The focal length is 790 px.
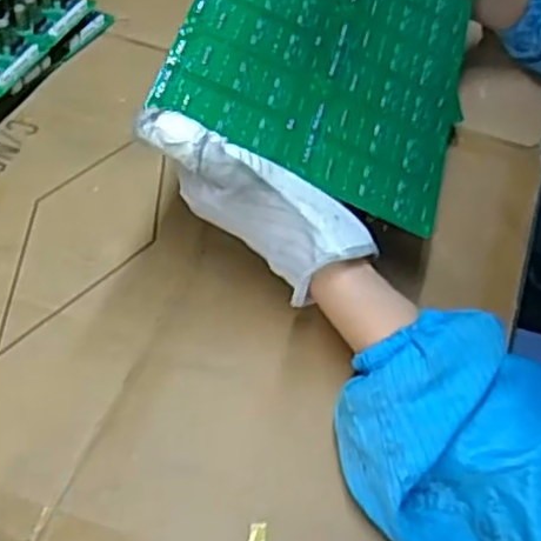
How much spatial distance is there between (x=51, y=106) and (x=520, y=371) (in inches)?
15.40

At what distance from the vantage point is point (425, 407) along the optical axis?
1.265ft

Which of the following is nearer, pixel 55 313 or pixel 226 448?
pixel 226 448

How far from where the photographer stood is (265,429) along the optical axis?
0.446 meters

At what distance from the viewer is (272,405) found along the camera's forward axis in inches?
17.92

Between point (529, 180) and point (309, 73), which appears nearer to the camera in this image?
point (309, 73)

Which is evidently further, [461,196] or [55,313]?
[461,196]

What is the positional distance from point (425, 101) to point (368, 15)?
0.227 ft

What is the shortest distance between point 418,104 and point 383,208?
0.277 feet

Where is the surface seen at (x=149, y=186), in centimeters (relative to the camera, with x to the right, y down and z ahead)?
(-8.4, -5.9, 54.7)

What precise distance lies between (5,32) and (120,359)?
0.936ft

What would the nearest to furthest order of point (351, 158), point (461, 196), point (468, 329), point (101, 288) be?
point (468, 329) → point (351, 158) → point (101, 288) → point (461, 196)

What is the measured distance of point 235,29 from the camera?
0.460 metres

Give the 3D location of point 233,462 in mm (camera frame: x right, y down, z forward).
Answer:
(-20, 103, 434)

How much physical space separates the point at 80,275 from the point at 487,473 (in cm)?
26.9

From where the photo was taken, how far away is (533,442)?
39.4 centimetres

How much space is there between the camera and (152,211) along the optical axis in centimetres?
53.6

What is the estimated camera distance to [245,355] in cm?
47.5

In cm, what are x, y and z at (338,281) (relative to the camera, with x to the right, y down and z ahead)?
(3.6, 0.6, 42.7)

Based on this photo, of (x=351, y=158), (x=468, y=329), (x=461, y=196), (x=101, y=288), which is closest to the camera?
(x=468, y=329)

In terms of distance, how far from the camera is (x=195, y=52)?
445 mm

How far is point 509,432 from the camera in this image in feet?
1.310

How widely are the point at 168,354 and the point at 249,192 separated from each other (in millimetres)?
121
